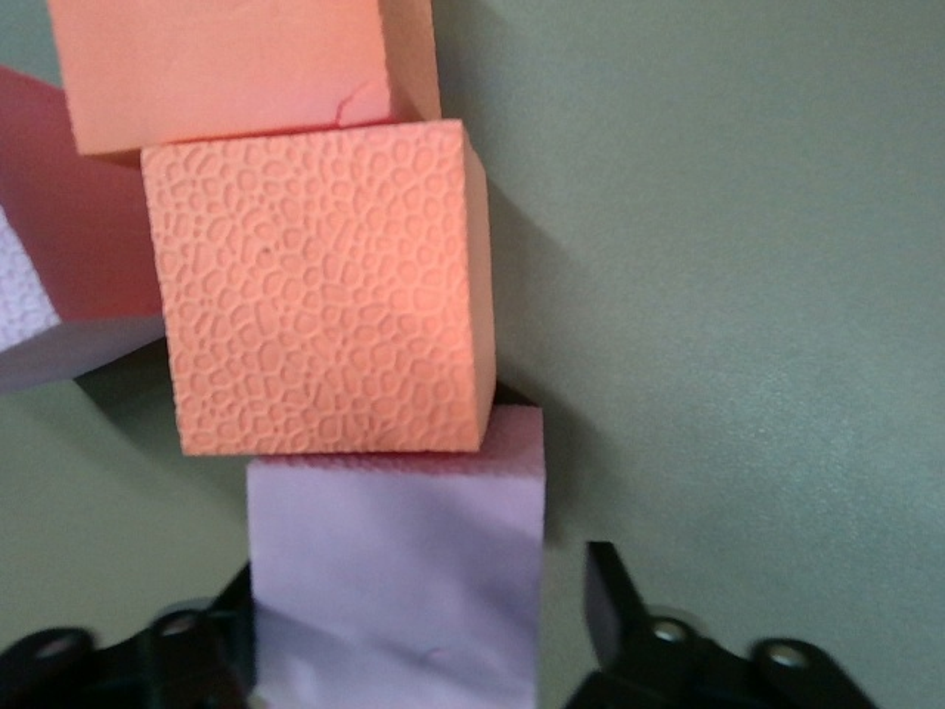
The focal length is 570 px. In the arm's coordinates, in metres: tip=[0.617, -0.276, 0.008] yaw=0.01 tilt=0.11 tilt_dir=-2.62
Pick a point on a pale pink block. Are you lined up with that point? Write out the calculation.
Pale pink block: at (399, 562)
Spot straight below the gripper: (441, 576)
Error right in the picture ≈ 0.000 m
Error up in the picture ≈ 0.029 m
Picture right, in the arm's axes = (cos(yaw), sin(yaw)) = (cos(0.01), sin(0.01)) = (1.000, 0.010)
Picture up, in the arm's axes = (-sin(yaw), cos(yaw)) = (-0.010, 1.000)
Move = error right · picture right + error up · picture up = 0.000 · (1.000, 0.010) + 0.029 · (-0.010, 1.000) = (0.000, 0.029) m
Target = tip + move = (0.617, -0.276) + (0.000, 0.029) = (0.617, -0.247) m
Distance to move = √(0.000² + 0.029²) = 0.029 m
Lined up (within 0.02 m)? 0.029 ≥ 0.02, so no
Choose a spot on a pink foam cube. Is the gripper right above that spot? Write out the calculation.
Pink foam cube: at (80, 296)
Spot straight below the gripper: (441, 576)
Error right in the picture ≈ -0.068 m
Error up in the picture ≈ 0.083 m
Picture right, in the arm's axes = (cos(yaw), sin(yaw)) = (cos(0.01), sin(0.01)) = (1.000, 0.010)
Picture up, in the arm's axes = (-sin(yaw), cos(yaw)) = (-0.010, 1.000)
Move = error right · picture right + error up · picture up = -0.068 · (1.000, 0.010) + 0.083 · (-0.010, 1.000) = (-0.069, 0.082) m
Target = tip + move = (0.617, -0.276) + (-0.069, 0.082) = (0.548, -0.194) m
Distance to move = √((-0.069)² + 0.082²) = 0.107 m
Lined up (within 0.02 m)? 0.107 ≥ 0.02, so no
